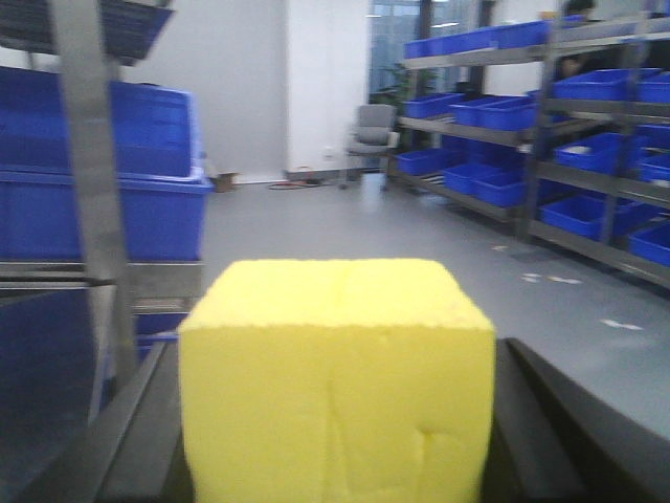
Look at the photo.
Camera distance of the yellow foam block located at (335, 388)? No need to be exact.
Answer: about 8 cm
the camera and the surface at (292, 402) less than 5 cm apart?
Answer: no
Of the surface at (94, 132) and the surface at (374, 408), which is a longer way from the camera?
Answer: the surface at (94, 132)
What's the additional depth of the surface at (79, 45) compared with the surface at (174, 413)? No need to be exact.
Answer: about 61 cm
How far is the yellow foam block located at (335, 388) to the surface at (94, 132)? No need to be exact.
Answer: about 74 cm
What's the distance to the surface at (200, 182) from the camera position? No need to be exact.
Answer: about 94 cm
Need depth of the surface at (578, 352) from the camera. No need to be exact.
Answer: about 216 cm
